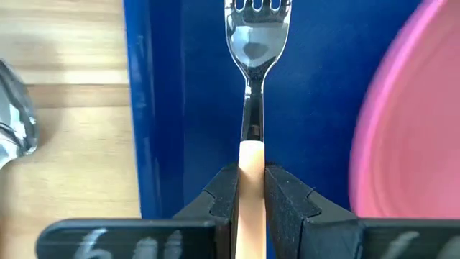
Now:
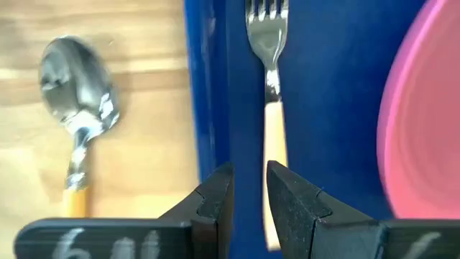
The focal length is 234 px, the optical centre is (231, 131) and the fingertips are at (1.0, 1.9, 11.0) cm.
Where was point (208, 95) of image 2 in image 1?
[153, 118]
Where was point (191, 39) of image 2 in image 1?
[132, 48]
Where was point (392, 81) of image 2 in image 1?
[370, 105]
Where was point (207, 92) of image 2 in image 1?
[152, 114]
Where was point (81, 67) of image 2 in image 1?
out of view
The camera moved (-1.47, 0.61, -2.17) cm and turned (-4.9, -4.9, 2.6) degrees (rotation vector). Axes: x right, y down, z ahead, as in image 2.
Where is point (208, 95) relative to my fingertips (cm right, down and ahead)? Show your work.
In image 1: (153, 118)
Lens distortion: small
Corrected for the turn = (153, 118) rotated by (4.9, 4.9, -2.6) degrees = (173, 101)
Shift in x = 173 − 208 = -35 px
Pixels from centre = 173 − 231 = -58 px
Depth = (focal length × move right − pixels from centre × move ahead) ÷ shift = (234 × (-1.47) − (-58) × (-2.17)) ÷ (-35) = (-343.98 − 125.86) ÷ (-35) = -469.84 ÷ (-35) = 13.4 cm
Right of the camera = (x − centre x) × depth ÷ focal length = (208 − 231) × 13.4 ÷ 234 = -1.3 cm
Down from the camera = (y − centre y) × depth ÷ focal length = (95 − 131) × 13.4 ÷ 234 = -2.1 cm
Offset = (right, down, depth) − fingertips = (-1.3, -2.1, 13.4) − (1.0, 1.9, 11.0) = (-2.3, -4.0, 2.4) cm
Is that point where the fingertips would close? no
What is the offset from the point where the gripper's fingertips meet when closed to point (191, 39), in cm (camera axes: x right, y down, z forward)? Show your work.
In image 1: (132, 48)
Lens distortion: small
Corrected for the turn = (132, 48) rotated by (4.9, 4.9, -2.6) degrees = (148, 32)
Shift in x = 148 − 191 = -43 px
Pixels from centre = 148 − 231 = -83 px
Depth = (focal length × move right − pixels from centre × move ahead) ÷ shift = (234 × (-1.47) − (-83) × (-2.17)) ÷ (-43) = (-343.98 − 180.11) ÷ (-43) = -524.09 ÷ (-43) = 12.2 cm
Right of the camera = (x − centre x) × depth ÷ focal length = (191 − 231) × 12.2 ÷ 234 = -2.1 cm
Down from the camera = (y − centre y) × depth ÷ focal length = (39 − 131) × 12.2 ÷ 234 = -4.8 cm
Offset = (right, down, depth) − fingertips = (-2.1, -4.8, 12.2) − (1.0, 1.9, 11.0) = (-3.1, -6.7, 1.2) cm
Is that point where the fingertips would close? no
